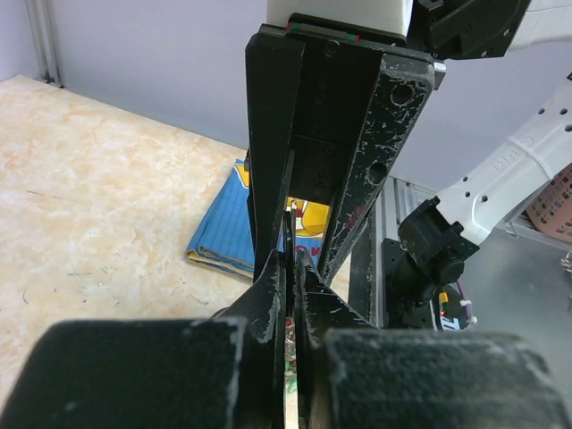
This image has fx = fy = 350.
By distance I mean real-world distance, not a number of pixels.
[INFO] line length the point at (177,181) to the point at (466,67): 53.0 cm
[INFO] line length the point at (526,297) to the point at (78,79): 97.1 cm
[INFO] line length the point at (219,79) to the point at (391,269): 48.3 cm
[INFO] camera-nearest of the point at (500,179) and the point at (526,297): The point at (500,179)
